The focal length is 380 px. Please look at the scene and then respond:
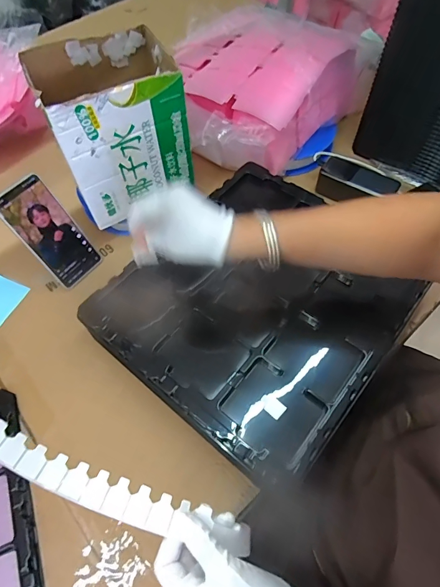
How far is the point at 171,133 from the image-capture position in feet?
1.814

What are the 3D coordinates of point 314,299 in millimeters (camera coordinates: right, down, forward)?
(132, 8, 526)

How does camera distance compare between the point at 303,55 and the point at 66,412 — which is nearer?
the point at 66,412

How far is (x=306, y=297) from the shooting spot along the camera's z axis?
1.733 feet

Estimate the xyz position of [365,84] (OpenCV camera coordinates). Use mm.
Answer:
(307, -442, 793)

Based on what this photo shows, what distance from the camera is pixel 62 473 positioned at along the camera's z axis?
331mm

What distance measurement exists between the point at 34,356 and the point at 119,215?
0.251 m

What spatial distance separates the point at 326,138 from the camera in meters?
0.730

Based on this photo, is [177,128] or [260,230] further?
[177,128]

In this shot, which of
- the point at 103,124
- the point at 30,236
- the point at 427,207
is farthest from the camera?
the point at 30,236

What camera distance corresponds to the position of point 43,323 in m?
0.586

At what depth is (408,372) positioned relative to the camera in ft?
1.886

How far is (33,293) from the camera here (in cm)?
60.7

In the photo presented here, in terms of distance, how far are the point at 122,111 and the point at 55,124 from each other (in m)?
0.085

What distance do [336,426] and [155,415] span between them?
21.8 cm

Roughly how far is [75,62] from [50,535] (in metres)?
0.611

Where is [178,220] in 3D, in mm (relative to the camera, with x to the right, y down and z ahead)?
(-43, -76, 387)

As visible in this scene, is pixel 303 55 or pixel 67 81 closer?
pixel 67 81

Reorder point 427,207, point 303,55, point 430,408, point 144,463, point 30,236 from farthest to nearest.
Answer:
1. point 303,55
2. point 30,236
3. point 144,463
4. point 427,207
5. point 430,408

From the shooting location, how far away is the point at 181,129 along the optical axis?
1.821ft

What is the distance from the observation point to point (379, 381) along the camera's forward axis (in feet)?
1.892

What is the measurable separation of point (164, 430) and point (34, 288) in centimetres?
32.7

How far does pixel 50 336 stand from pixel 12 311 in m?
0.076
